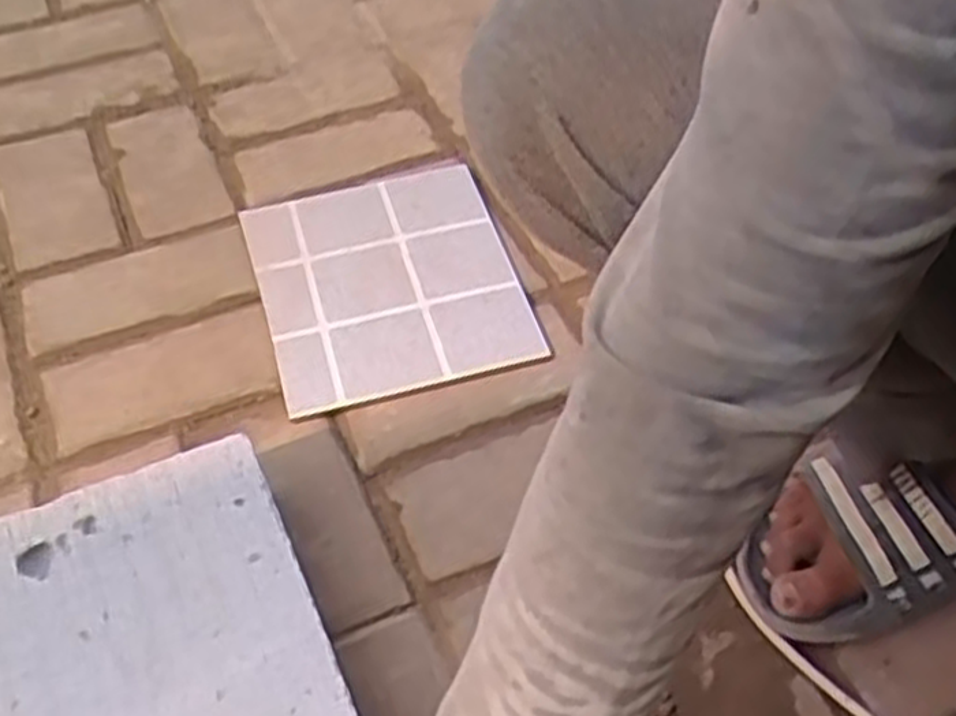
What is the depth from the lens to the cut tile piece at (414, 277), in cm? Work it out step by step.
Opposite edges: (266, 318), (511, 259)
True size parallel to the image plane ≈ 21.2 cm
Apparent size = √((511 - 266)² + (318 - 259)²) = 252 px
Focal length ≈ 1000 px
Distance = focal length · true size / apparent size = 1000 · 21.2 / 252 = 84.1 cm
